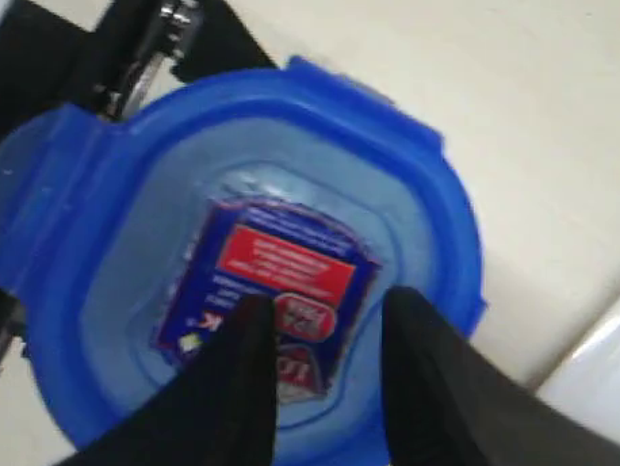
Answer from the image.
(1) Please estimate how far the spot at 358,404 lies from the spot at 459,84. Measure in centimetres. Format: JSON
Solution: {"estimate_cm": 21.2}
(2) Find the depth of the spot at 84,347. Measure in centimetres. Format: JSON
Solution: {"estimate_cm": 12.7}
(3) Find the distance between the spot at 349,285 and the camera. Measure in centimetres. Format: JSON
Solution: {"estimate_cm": 12.6}
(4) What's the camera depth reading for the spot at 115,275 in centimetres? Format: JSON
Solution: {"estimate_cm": 12.5}
